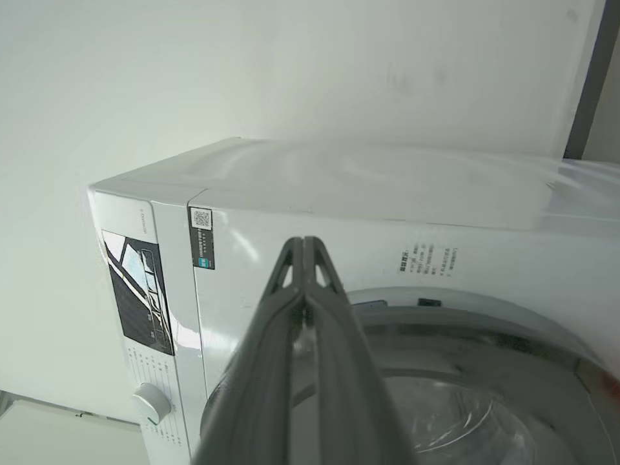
quick q: the surface at <348, 60> under 30 centimeters from the cam? (Y/N)
N
Depth-wise, which is further back, the surface at <519, 78> or the control knob? If it isn't there, say "none".
The surface at <519, 78>
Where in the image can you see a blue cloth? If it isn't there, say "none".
none
